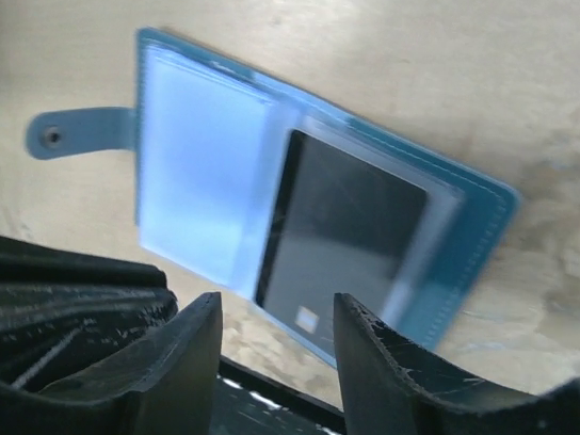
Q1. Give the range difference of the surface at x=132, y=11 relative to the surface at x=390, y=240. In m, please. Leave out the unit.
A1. 0.042

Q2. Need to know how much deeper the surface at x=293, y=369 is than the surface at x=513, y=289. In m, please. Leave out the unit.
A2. 0.078

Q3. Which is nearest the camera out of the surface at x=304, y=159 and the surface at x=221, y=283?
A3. surface at x=304, y=159

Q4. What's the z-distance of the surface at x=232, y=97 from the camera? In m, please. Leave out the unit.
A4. 0.174

